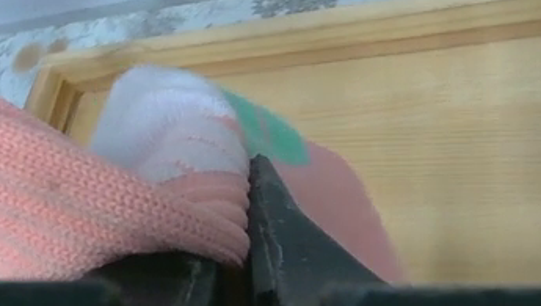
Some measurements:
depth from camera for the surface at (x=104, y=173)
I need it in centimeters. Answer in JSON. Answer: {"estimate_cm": 9.0}
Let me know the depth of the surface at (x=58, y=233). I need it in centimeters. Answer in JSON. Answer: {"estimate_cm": 9.2}
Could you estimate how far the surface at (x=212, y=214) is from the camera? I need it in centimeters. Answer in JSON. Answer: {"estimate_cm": 10.3}
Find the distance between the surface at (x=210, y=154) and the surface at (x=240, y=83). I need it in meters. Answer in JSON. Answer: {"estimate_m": 0.434}
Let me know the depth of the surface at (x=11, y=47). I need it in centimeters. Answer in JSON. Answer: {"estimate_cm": 73.0}
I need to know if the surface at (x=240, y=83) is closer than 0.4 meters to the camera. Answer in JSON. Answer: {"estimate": false}
